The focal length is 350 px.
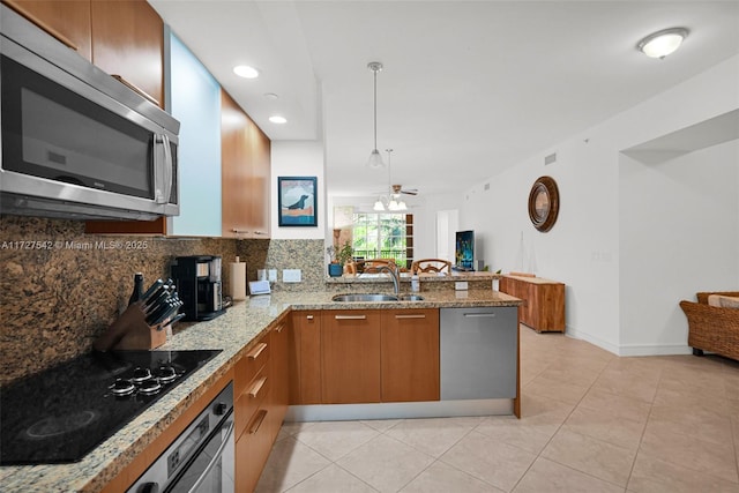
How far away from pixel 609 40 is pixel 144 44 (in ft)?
9.45

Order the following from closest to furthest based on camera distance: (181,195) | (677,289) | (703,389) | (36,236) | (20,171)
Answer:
(20,171) < (36,236) < (181,195) < (703,389) < (677,289)

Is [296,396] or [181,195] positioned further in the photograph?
[296,396]

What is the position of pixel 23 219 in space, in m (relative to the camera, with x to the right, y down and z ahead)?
(-1.14, -0.09, 1.15)

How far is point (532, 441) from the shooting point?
7.23 feet

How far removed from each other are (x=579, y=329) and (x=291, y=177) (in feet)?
13.5

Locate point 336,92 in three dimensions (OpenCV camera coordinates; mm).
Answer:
(-307, -1435, 3250)

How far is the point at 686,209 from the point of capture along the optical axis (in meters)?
3.90

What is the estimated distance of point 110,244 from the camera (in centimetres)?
153

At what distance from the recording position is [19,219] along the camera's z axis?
44.5 inches

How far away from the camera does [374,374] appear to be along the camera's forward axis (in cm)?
239

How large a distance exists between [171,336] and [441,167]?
586cm

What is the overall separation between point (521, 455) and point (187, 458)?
6.18 ft

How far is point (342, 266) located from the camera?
3066 millimetres

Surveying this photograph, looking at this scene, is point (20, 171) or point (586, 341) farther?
point (586, 341)

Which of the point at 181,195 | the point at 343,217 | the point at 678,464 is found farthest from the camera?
the point at 343,217

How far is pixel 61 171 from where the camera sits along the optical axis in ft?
2.79

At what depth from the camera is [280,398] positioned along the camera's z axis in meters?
2.13

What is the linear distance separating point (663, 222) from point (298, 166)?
158 inches

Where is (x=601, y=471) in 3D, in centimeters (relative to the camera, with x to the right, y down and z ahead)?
(127, 124, 191)

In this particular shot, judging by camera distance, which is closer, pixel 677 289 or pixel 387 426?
pixel 387 426

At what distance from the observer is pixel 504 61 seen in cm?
272

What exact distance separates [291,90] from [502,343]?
2159 mm
